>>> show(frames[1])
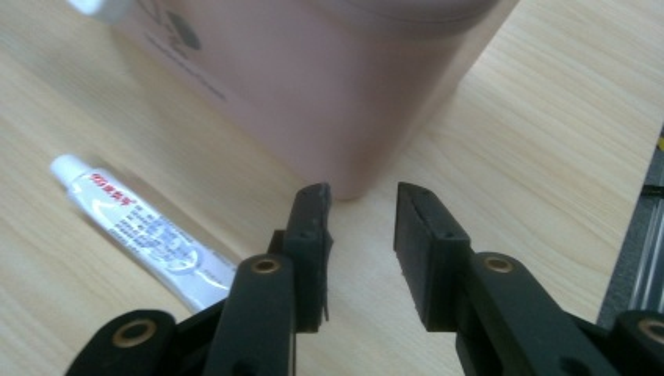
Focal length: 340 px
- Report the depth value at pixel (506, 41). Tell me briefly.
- 9.7in from the camera.
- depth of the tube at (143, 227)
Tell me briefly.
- Around 6.2in.
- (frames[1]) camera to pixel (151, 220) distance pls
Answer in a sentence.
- I'd estimate 6.3in.
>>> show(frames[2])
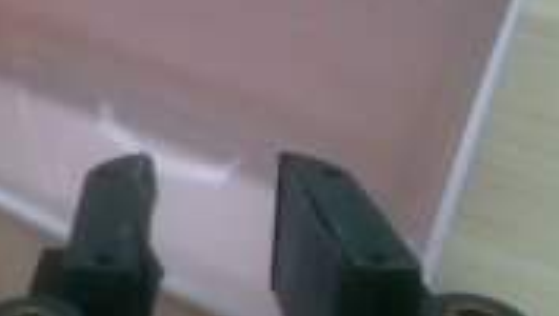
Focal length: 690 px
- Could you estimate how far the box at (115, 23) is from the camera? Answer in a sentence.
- Its depth is about 11.9in.
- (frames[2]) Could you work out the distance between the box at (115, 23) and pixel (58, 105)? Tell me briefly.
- Around 1.9in.
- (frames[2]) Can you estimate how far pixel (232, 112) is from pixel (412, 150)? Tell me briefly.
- Close to 3.3in.
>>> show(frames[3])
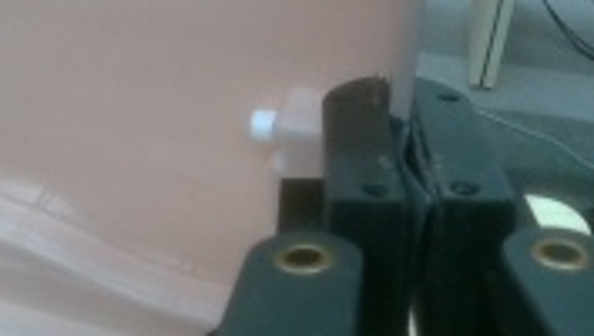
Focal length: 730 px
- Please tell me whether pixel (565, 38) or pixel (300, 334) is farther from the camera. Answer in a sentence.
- The farther one is pixel (565, 38).
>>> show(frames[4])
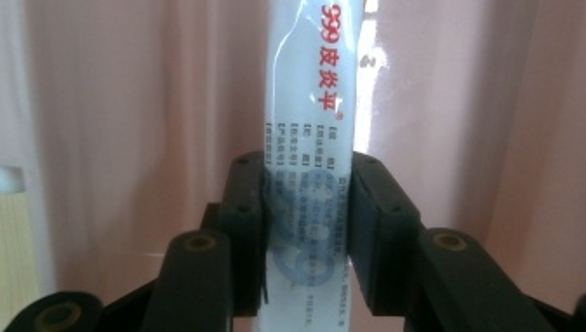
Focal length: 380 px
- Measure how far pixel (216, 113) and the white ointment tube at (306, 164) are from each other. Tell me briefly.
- roughly 3.9in
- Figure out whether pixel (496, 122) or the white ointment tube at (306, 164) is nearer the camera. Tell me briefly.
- The white ointment tube at (306, 164), I think.
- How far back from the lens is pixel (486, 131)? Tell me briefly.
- About 7.4in.
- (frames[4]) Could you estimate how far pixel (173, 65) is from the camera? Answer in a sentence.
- That's 6.5in.
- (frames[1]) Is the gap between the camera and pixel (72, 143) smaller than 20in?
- yes
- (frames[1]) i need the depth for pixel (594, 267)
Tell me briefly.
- Roughly 7.6in from the viewpoint.
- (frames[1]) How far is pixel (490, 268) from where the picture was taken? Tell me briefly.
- Close to 2.7in.
